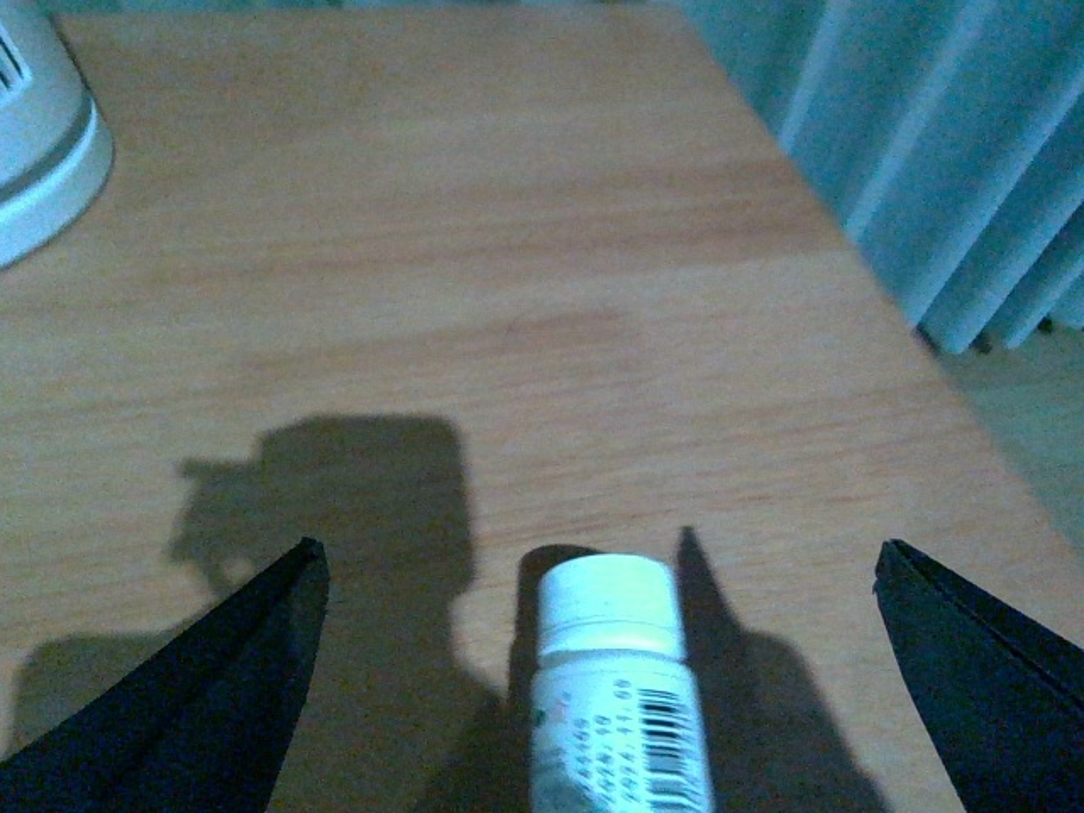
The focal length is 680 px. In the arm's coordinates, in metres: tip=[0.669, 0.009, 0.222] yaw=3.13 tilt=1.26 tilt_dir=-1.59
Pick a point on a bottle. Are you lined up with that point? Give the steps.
Bottle: pixel (613, 685)
Spot straight below the gripper: (585, 621)
Error right in the picture: about 0.005 m
Error up in the picture: about -0.010 m
Picture right, in the arm's axes = (cos(yaw), sin(yaw)) = (cos(3.13), sin(3.13)) = (-1.000, 0.012)
Picture up, in the arm's axes = (-sin(yaw), cos(yaw)) = (-0.012, -1.000)
Move = error right * picture right + error up * picture up = 0.005 * (-1.000, 0.012) + (-0.010) * (-0.012, -1.000) = (-0.005, 0.010) m
Goal = tip + move = (0.669, 0.009) + (-0.005, 0.010) = (0.664, 0.019) m
Length of the move = sqrt((-0.005)^2 + 0.010^2) = 0.011 m
Lined up (within 0.02 m)? 0.011 < 0.02, so yes
